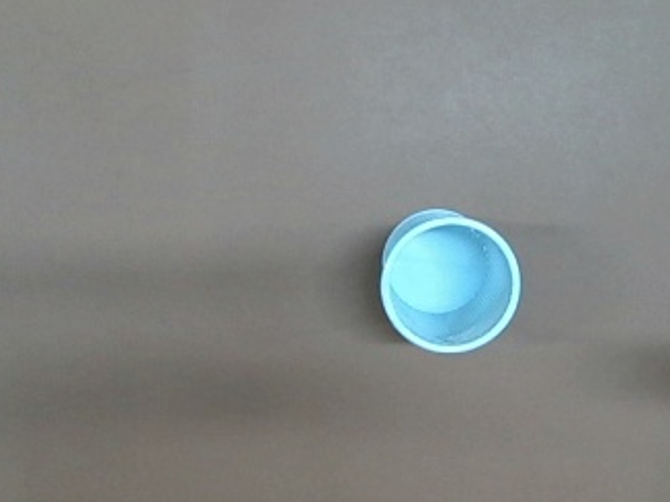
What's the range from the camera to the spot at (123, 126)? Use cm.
60.6
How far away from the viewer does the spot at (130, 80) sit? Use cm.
60.2
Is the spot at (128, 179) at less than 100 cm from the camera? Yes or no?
yes
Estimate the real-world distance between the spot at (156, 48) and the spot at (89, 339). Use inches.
9.1
